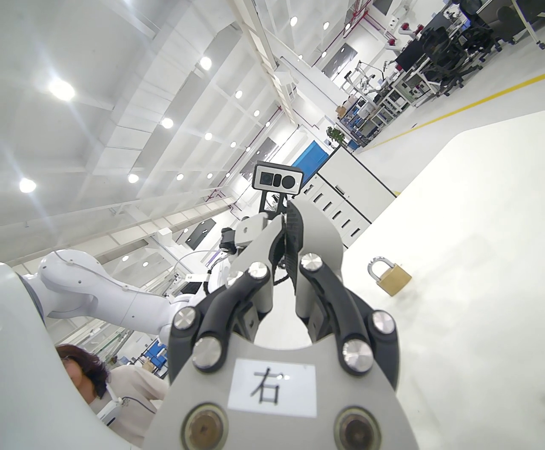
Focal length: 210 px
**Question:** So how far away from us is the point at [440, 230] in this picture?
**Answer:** About 31.7 centimeters.

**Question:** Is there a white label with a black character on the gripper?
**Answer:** Yes, a white label with a black character is stuck on the gripper.

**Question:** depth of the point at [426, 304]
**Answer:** About 25.0 centimeters.

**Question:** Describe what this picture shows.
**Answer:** A robot gripper is seen from its wrist camera beside a white table holding a brass-coloured padlock, with a white robot arm, a person and a large bright workspace around it.

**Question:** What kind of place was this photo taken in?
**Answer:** A large indoor workshop or lab

